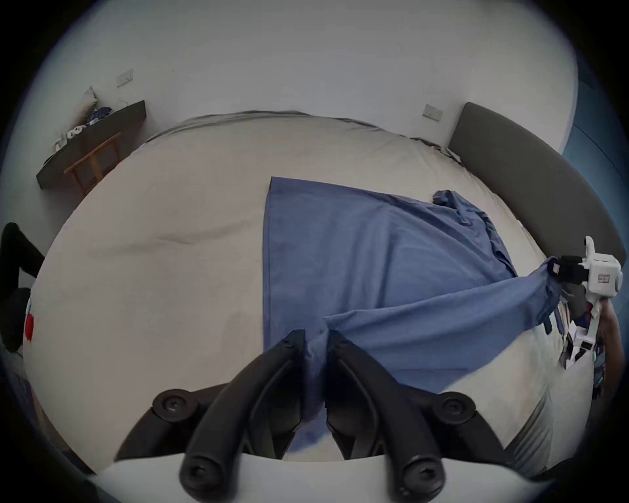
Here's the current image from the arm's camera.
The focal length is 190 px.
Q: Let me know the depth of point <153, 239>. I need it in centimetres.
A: 22.8 centimetres.
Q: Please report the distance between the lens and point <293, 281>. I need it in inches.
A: 8.8 inches.
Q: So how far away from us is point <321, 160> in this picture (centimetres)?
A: 47.1 centimetres.
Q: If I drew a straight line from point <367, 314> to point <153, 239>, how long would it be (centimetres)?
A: 33.1 centimetres.
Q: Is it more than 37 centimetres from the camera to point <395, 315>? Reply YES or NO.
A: NO.
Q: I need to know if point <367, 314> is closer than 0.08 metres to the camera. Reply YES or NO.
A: NO.
